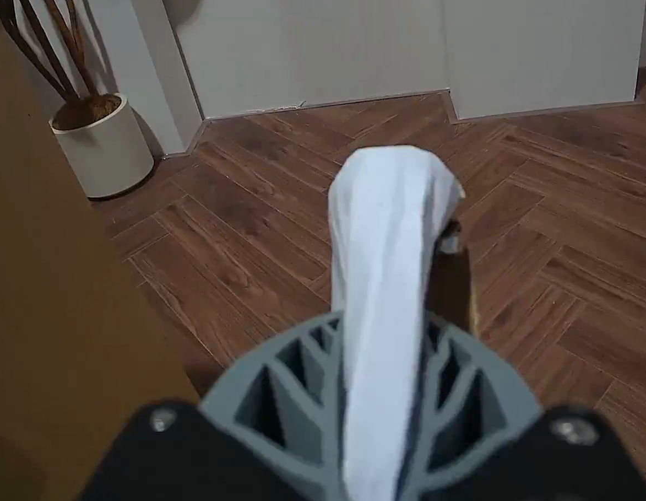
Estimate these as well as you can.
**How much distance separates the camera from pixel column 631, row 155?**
Somewhere near 1150mm.

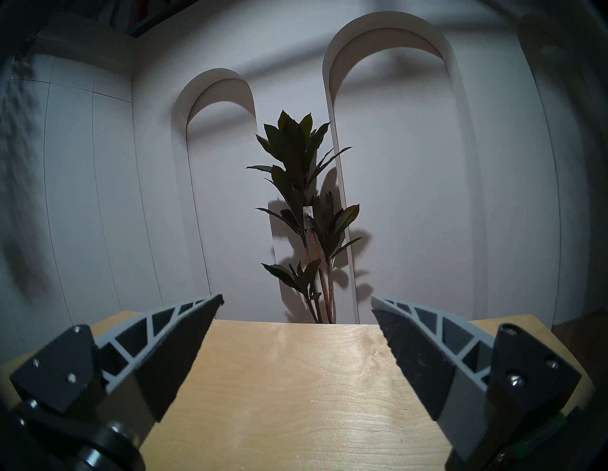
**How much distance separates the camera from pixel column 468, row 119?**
Somewhere near 1162mm.

